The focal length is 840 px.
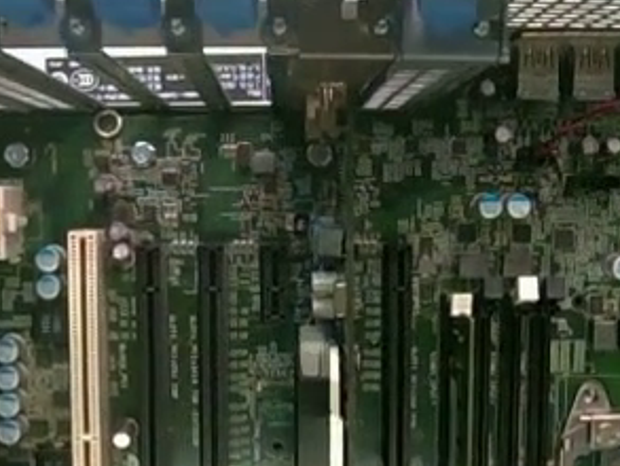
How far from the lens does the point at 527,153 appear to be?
27.3 centimetres

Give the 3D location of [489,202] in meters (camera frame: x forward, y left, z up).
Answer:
(0.275, -0.059, 0.010)

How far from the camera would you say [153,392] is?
0.276 meters

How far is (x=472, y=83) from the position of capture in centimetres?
27.8

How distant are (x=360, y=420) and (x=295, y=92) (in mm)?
118

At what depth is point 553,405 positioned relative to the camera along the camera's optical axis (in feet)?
0.932

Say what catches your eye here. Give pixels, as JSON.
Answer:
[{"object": "gpu", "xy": [322, 411]}]

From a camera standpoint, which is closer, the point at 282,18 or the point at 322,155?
the point at 282,18

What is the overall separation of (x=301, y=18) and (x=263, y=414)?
15.4 cm

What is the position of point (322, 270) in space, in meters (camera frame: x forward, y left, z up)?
(0.221, -0.003, -0.010)

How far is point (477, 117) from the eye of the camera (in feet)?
0.921

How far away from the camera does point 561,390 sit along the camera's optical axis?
0.932ft

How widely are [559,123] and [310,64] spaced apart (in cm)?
13.1

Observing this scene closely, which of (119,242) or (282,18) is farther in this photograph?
(119,242)

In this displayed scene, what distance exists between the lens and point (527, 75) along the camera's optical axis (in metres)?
0.265

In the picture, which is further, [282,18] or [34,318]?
[34,318]

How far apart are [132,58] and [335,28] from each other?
45 millimetres

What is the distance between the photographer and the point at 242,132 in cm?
27.9
